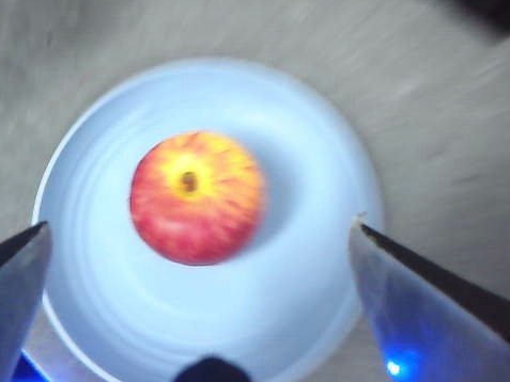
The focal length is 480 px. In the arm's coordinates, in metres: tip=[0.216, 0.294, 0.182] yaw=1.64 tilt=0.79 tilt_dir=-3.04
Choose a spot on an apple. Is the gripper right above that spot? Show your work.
Apple: at (197, 196)
Going straight down, the gripper lands at: (211, 298)
Offset right in the picture ≈ -0.006 m
Offset up in the picture ≈ 0.042 m
Picture right, in the arm's axes = (cos(yaw), sin(yaw)) = (cos(1.64), sin(1.64)) = (-0.069, 0.998)
Picture up, in the arm's axes = (-sin(yaw), cos(yaw)) = (-0.998, -0.069)
Move = offset right × picture right + offset up × picture up = -0.006 × (-0.069, 0.998) + 0.042 × (-0.998, -0.069) = (-0.042, -0.009) m
Goal = tip + move = (0.216, 0.294) + (-0.042, -0.009) = (0.174, 0.285) m
Length of the move = √((-0.042)² + (-0.009)²) = 0.043 m
Lined up (within 0.02 m)? 0.043 ≥ 0.02, so no
